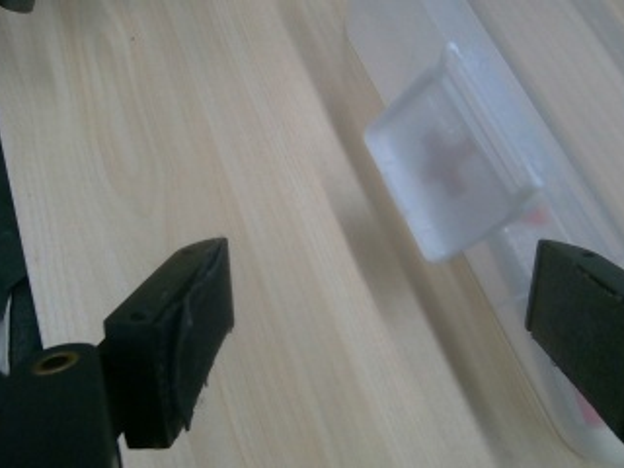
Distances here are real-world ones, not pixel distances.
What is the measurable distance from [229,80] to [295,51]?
1.80 inches

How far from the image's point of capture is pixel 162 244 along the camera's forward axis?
22.8 cm

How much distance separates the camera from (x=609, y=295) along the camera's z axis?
0.072m

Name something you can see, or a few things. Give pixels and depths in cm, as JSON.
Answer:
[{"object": "latch", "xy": [451, 170], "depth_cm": 16.7}]

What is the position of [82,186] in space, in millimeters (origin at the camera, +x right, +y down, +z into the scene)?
(-124, -26, 238)

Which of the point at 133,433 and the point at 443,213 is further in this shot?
the point at 443,213

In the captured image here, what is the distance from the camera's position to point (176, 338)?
0.072 meters

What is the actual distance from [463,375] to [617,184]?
0.490 feet

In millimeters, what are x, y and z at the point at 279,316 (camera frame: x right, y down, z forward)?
(-16, 42, 216)

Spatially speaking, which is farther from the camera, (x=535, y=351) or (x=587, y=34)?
(x=587, y=34)

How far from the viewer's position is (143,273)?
0.223 meters

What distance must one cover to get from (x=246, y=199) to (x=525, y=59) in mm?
201

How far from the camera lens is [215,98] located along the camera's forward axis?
25.5 cm

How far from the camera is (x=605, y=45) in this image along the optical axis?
269mm

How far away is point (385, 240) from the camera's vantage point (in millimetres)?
228

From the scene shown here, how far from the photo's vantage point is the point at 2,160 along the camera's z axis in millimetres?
341

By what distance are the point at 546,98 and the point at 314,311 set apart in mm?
196

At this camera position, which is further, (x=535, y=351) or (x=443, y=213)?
(x=535, y=351)
